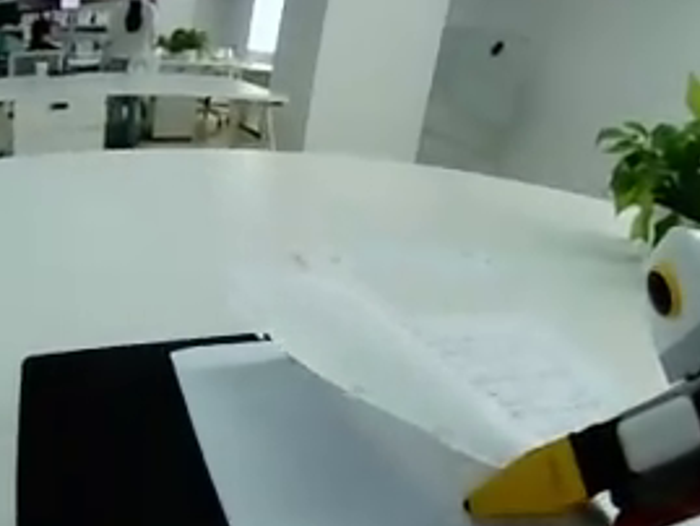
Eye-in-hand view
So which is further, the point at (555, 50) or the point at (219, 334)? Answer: The point at (555, 50)
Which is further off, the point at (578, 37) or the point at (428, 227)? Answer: The point at (578, 37)
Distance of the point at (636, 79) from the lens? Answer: Approximately 2.52 meters
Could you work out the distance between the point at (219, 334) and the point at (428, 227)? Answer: Approximately 0.46 meters
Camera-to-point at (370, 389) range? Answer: Approximately 0.38 meters
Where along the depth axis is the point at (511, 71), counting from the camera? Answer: Approximately 3.21 meters
